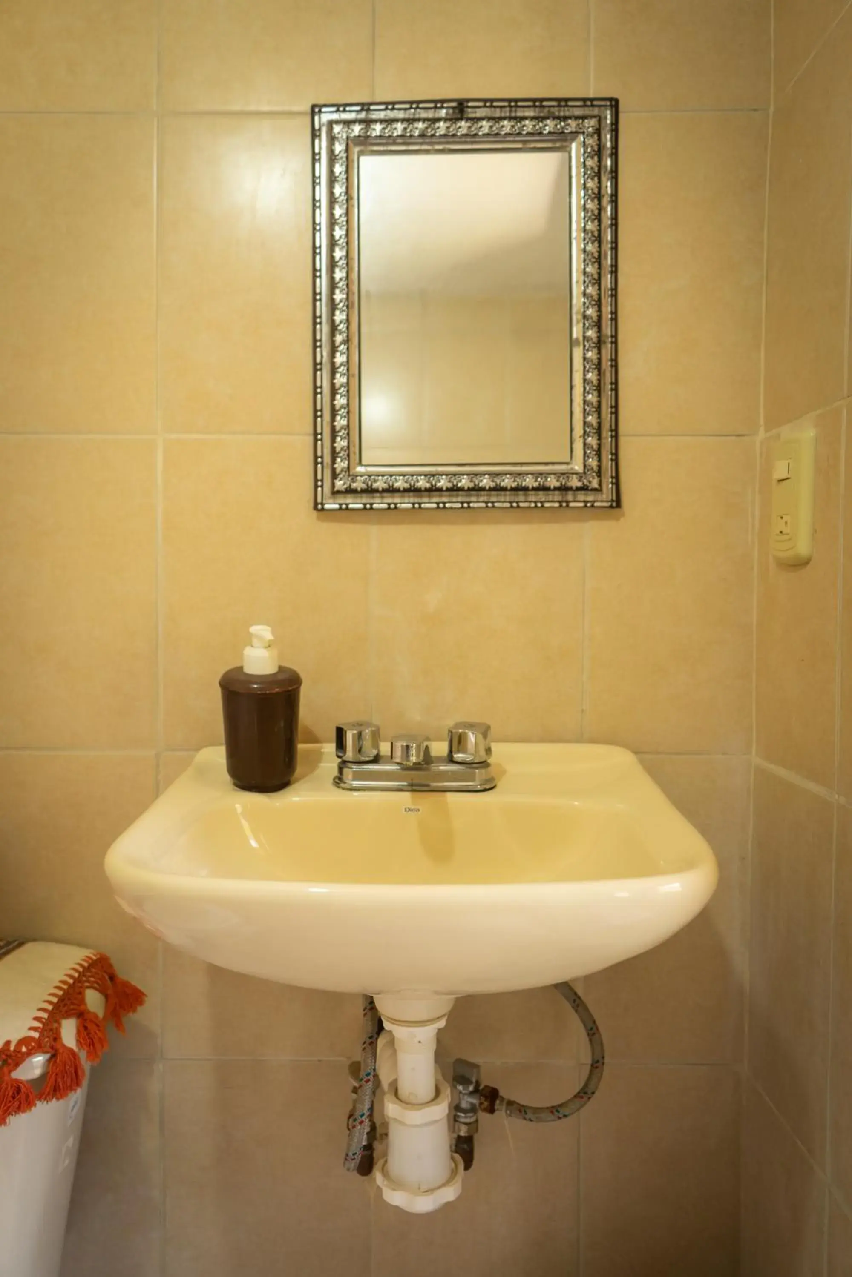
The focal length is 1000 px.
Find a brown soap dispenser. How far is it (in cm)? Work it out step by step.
Position in the image: (261, 717)
Edges: (260, 626), (261, 792)
Apparent size = √((261 - 260)² + (792 - 626)²) = 166 px
Physical size ≈ 15.5 cm
Depth = focal length · physical size / apparent size = 1000 · 15.5 / 166 = 93.4 cm
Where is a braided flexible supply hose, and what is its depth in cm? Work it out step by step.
Position in the image: (363, 1089)
Edges: (354, 1170), (372, 999)
Apparent size = √((372 - 354)² + (1170 - 999)²) = 172 px
Physical size ≈ 15.9 cm
Depth = focal length · physical size / apparent size = 1000 · 15.9 / 172 = 92.4 cm
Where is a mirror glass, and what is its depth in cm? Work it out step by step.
Position in the image: (465, 308)
Edges: (462, 464), (467, 152)
Apparent size = √((467 - 462)² + (464 - 152)²) = 312 px
Physical size ≈ 32.4 cm
Depth = focal length · physical size / apparent size = 1000 · 32.4 / 312 = 103.8 cm
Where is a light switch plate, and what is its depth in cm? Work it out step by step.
Position in the image: (792, 494)
Edges: (791, 563), (795, 425)
Apparent size = √((795 - 791)² + (563 - 425)²) = 138 px
Physical size ≈ 13.2 cm
Depth = focal length · physical size / apparent size = 1000 · 13.2 / 138 = 95.7 cm
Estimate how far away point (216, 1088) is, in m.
1.079
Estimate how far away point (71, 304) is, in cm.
105.1
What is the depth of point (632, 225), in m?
1.035
